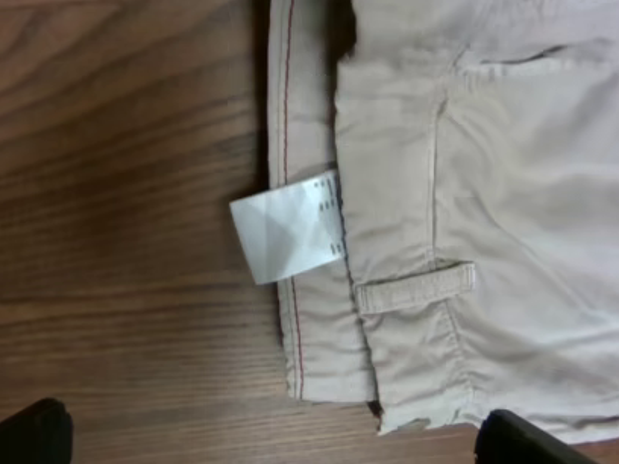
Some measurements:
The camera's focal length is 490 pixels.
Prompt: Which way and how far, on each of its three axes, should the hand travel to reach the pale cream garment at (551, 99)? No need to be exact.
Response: To get to the pale cream garment at (551, 99): 11cm to the right, 4cm up and 14cm forward.

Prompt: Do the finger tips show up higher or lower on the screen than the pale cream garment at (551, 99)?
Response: The finger tips are lower in the image.

